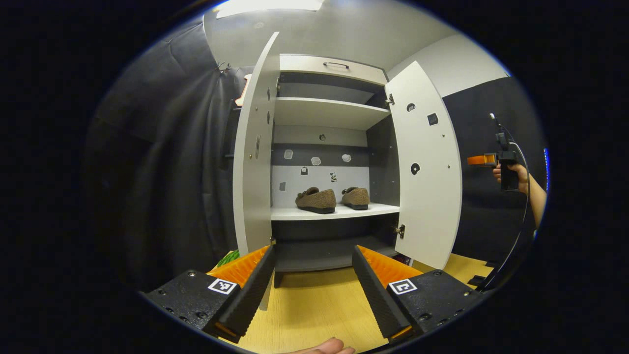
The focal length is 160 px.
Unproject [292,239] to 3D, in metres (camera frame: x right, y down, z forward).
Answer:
(-0.104, 0.324, 0.706)

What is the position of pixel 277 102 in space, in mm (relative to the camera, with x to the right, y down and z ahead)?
(-135, -328, 508)

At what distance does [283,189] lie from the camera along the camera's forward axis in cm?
72.8

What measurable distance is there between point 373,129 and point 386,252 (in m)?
0.648

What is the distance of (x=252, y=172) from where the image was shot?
0.245 meters

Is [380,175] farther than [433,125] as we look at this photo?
Yes

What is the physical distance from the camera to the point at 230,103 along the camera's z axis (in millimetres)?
744

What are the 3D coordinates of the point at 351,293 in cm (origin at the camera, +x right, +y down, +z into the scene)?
(13.4, 45.9, 41.1)

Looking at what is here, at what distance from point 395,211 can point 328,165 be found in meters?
0.396

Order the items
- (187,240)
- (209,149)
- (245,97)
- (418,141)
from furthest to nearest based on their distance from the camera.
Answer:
(209,149)
(187,240)
(418,141)
(245,97)

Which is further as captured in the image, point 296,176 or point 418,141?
point 296,176

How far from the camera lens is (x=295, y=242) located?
2.189 feet

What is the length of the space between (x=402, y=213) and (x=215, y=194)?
2.889 ft

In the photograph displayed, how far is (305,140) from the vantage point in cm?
74.4

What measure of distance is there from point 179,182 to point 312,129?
27.55 inches

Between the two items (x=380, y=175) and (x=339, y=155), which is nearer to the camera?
(x=380, y=175)

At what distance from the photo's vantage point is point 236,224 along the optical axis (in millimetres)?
189

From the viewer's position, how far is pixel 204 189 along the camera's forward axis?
0.664 m

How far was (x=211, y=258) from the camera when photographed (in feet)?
1.994

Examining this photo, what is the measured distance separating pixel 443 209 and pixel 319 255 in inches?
18.26

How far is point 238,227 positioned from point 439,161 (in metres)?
0.504

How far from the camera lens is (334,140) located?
0.768 metres

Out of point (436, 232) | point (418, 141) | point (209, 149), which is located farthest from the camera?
point (209, 149)
